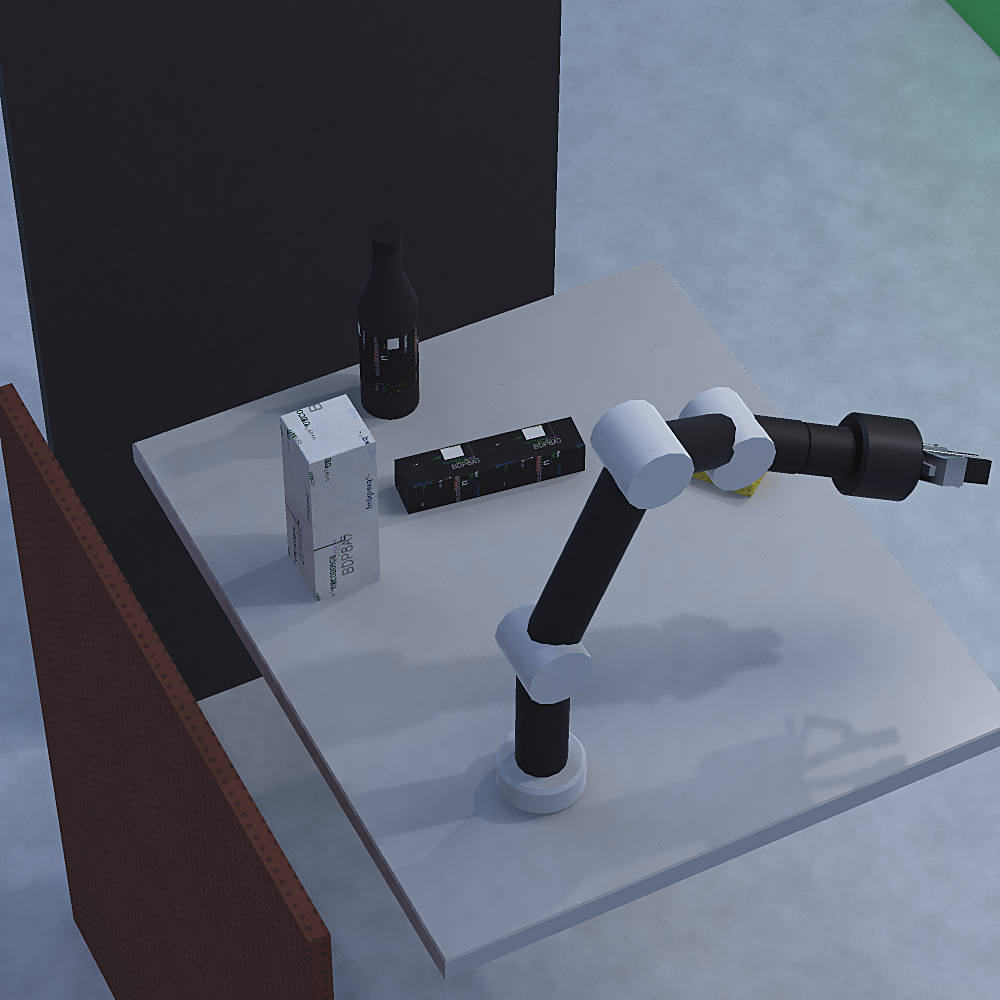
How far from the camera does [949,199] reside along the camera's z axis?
470.0 centimetres

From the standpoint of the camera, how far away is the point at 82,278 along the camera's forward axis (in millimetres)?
3483

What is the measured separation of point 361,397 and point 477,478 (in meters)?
0.177

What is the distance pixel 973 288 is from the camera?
4575 millimetres

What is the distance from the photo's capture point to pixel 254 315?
3.645 m

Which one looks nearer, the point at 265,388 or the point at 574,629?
the point at 574,629

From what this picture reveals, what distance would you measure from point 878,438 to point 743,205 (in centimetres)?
179.2

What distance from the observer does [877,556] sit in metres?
3.223

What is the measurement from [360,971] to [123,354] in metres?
0.775

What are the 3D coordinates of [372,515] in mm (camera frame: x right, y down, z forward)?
(-121, 15, 3126)

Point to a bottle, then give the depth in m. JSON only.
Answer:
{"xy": [388, 331], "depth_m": 3.253}

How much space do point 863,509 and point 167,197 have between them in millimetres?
1217

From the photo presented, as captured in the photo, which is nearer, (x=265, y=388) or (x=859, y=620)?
(x=859, y=620)

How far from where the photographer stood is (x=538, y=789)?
2982mm

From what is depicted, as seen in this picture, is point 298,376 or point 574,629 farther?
point 298,376

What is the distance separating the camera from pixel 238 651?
4036 millimetres

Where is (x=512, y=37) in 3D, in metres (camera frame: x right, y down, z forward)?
(0.013, -0.499, 3.541)

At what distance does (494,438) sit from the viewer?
3.276 meters
